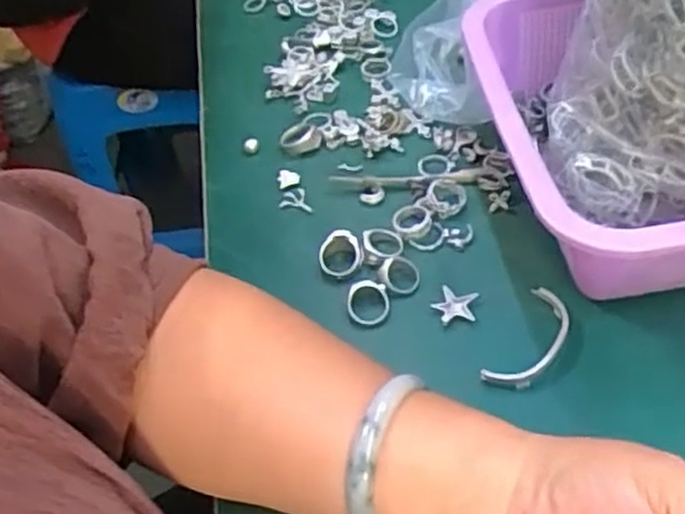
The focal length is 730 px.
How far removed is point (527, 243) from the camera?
1.392ft

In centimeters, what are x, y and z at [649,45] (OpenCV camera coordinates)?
(13.6, -9.3, 32.1)

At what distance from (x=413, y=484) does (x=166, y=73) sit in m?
0.779

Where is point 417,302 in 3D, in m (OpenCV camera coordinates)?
(0.041, 0.025, 0.398)

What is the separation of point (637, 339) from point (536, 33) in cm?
21.1

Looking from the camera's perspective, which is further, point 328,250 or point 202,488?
point 328,250

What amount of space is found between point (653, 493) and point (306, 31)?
448mm

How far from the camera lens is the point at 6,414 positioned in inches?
8.94

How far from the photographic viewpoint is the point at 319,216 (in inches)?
17.65

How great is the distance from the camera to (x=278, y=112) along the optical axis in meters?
0.520

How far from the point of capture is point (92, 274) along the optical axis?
0.290 m

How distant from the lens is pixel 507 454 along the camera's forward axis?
26.0cm

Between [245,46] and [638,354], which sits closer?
[638,354]

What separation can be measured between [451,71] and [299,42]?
0.119 m

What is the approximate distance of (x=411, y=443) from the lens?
275 mm

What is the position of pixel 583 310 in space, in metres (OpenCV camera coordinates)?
(0.128, 0.028, 0.384)

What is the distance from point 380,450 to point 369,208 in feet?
0.667

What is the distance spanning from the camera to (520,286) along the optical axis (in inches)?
15.61

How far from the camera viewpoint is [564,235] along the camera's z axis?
1.056 ft

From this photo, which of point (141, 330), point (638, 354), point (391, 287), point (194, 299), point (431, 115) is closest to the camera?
point (141, 330)

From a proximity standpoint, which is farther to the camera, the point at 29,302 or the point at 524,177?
the point at 524,177

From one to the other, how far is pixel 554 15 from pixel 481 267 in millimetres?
171

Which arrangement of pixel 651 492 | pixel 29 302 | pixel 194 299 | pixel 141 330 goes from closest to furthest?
pixel 651 492 → pixel 29 302 → pixel 141 330 → pixel 194 299
